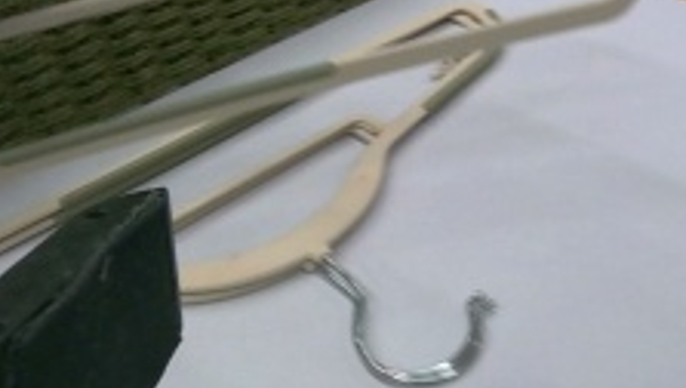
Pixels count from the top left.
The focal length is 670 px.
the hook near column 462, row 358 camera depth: 0.241 m
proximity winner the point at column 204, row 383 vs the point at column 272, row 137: The point at column 204, row 383
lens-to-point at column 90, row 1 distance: 0.367 m
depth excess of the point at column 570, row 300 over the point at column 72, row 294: 0.182 m
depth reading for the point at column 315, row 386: 0.245 m
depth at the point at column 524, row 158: 0.322 m
